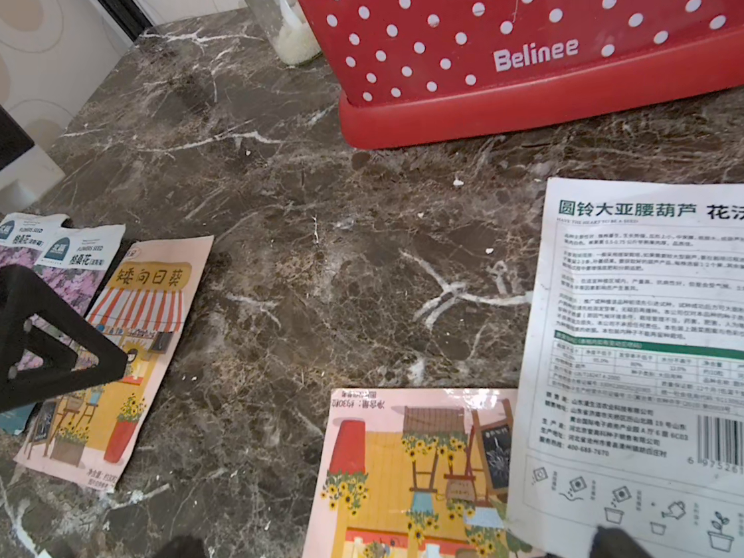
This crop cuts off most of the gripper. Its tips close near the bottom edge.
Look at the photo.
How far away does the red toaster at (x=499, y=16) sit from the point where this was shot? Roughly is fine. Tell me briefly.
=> That's 23 cm.
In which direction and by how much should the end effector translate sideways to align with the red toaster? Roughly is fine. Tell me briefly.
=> Around 5 cm right.
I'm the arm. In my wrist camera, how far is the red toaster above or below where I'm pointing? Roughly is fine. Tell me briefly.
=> 11 cm up relative to the gripper axis.
